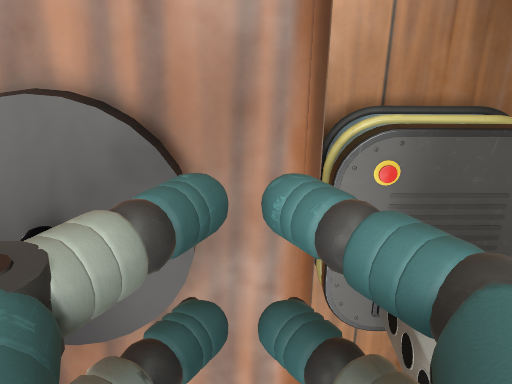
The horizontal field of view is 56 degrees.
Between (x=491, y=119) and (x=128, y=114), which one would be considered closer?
(x=128, y=114)

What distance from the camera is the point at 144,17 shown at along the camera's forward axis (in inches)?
10.75

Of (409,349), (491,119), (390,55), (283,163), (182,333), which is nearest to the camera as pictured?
(182,333)

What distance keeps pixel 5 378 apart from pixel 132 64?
0.824 feet

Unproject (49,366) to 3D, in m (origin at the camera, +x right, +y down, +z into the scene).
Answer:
(-0.027, 0.023, 0.064)

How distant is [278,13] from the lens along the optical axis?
0.274 m

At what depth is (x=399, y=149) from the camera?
0.845 meters

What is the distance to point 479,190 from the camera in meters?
0.881

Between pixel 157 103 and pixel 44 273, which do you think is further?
pixel 157 103

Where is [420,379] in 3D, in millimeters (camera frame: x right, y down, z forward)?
(252, 287, 743)

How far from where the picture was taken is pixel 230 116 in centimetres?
29.7

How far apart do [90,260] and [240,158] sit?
229 mm

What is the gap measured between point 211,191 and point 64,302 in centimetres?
4.2

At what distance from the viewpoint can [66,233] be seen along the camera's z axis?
0.084 meters

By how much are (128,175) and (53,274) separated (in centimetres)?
21.9

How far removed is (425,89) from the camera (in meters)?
1.052

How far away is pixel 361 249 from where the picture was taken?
90 millimetres

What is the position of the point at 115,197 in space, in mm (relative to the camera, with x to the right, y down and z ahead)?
(-85, 3, 294)

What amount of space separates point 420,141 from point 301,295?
566 mm

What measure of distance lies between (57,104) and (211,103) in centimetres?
8.8

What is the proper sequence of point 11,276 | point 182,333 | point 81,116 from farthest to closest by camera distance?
point 81,116
point 182,333
point 11,276

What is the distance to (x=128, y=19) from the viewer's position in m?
0.273

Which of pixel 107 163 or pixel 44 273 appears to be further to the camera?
pixel 107 163
